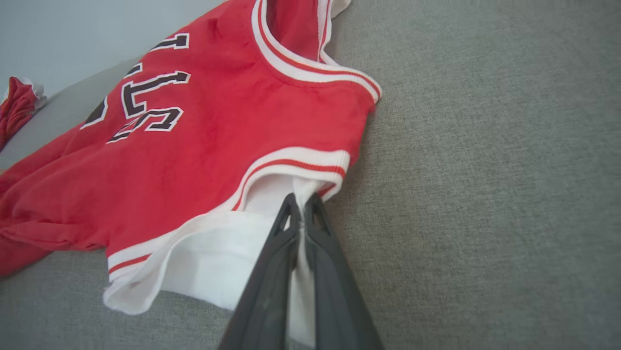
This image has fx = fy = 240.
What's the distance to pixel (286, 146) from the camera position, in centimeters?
12.2 cm.
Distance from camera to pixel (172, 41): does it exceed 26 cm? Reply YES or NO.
NO.
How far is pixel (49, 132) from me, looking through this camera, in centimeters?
29.4 cm.
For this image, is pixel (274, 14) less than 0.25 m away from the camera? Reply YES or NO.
YES.
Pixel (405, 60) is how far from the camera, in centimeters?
16.5 cm.
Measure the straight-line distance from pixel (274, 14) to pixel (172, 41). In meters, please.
0.082 m.
